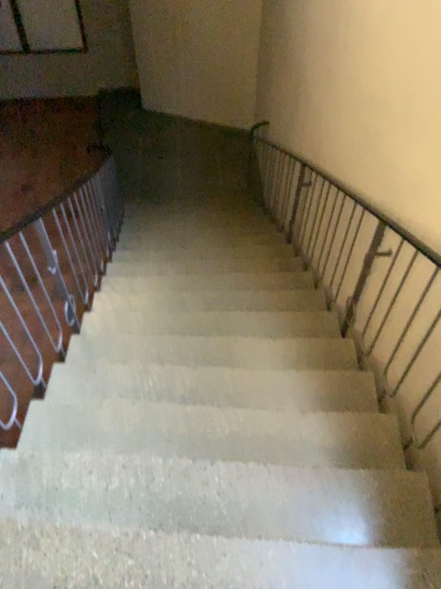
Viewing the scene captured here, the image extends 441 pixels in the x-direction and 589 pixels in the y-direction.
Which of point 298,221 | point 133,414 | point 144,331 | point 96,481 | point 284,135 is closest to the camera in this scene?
point 96,481

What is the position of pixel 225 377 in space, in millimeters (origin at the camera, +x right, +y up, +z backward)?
(28, -451, -2504)

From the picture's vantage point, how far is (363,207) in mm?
2885

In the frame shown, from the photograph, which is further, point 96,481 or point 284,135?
point 284,135

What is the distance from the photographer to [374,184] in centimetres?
271

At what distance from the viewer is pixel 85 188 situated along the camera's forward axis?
3.41 metres

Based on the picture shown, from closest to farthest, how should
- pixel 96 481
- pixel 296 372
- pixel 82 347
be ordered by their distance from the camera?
pixel 96 481 < pixel 296 372 < pixel 82 347

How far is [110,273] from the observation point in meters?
3.89

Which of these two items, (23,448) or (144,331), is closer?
(23,448)

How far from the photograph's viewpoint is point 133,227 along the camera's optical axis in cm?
495

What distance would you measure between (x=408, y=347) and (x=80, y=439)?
1.53 m

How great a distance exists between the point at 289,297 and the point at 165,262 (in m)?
1.17

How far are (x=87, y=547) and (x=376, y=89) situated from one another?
2464 millimetres

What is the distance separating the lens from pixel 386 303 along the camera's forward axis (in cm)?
257

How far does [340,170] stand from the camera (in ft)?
10.9

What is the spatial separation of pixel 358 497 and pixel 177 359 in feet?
3.98

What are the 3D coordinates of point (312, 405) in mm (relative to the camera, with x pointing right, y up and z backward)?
(435, -545, -2305)

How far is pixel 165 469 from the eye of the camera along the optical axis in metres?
1.84

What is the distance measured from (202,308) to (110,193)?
4.72 ft

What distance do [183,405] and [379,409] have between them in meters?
0.92

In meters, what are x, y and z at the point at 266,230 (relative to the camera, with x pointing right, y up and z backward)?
(0.47, 0.58, -4.93)

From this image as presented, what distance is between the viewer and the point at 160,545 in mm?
1537
